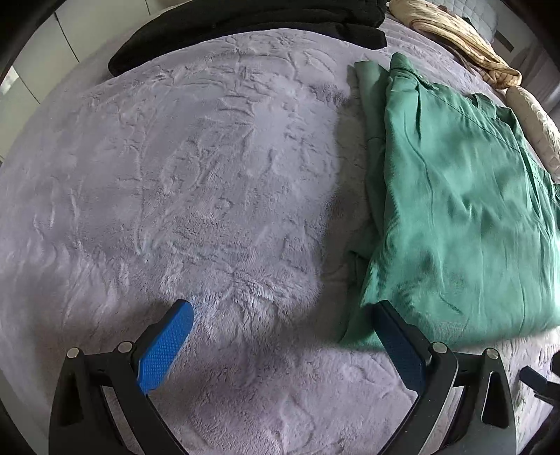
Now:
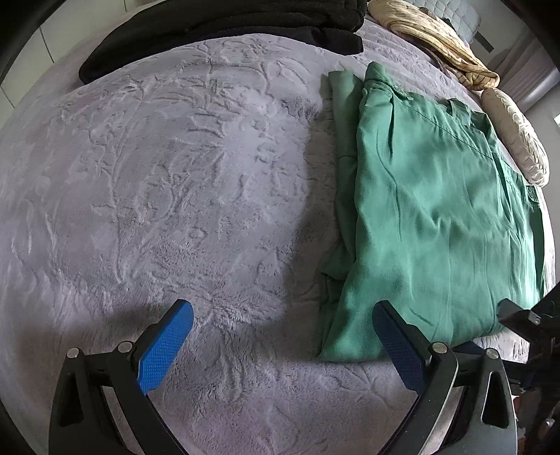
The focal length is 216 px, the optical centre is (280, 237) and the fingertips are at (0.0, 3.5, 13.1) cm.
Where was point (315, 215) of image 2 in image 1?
[345, 192]
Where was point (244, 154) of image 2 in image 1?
[274, 131]
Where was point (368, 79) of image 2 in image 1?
[393, 68]
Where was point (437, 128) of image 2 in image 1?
[463, 118]
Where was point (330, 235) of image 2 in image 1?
[360, 213]
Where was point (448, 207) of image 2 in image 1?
[479, 194]
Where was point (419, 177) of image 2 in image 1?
[449, 163]
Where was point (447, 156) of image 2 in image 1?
[475, 145]
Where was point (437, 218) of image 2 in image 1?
[468, 204]
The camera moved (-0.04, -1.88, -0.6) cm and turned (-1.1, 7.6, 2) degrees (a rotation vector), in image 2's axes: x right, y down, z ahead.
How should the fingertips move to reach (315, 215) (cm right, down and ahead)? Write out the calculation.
In image 1: (345, 192)
Lens distortion: small
Without the rotation = (345, 192) rotated by (1.1, -7.6, -2) degrees = (313, 187)
Parallax in y = 187 − 215 = -28 px
Pixels from centre = 187 − 237 = -50 px
Depth = (focal length × move down − pixels from centre × move ahead) ÷ parallax = (216 × (-1.88) − (-50) × (-0.6)) ÷ (-28) = (-406.08 − 30) ÷ (-28) = -436.08 ÷ (-28) = 15.6 cm
Right of the camera = (x − centre x) × depth ÷ focal length = (315 − 280) × 15.6 ÷ 216 = 2.5 cm
Down from the camera = (y − centre y) × depth ÷ focal length = (215 − 237) × 15.6 ÷ 216 = -1.6 cm
Offset = (right, down, depth) − fingertips = (2.5, -1.6, 15.6) − (0.0, 3.5, 13.1) = (2.5, -5.1, 2.5) cm
Would the fingertips close on that exact spot? no
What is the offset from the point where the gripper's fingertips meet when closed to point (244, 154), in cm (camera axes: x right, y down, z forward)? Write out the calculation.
In image 1: (274, 131)
Lens distortion: too large to triangulate
Estimated depth ≈ 14.4 cm
Right of the camera ≈ -2.6 cm
Down from the camera ≈ -5.9 cm
Offset = (right, down, depth) − fingertips = (-2.6, -5.9, 14.4) − (0.0, 3.5, 13.1) = (-2.6, -9.4, 1.3) cm
Would the fingertips close on that exact spot? no
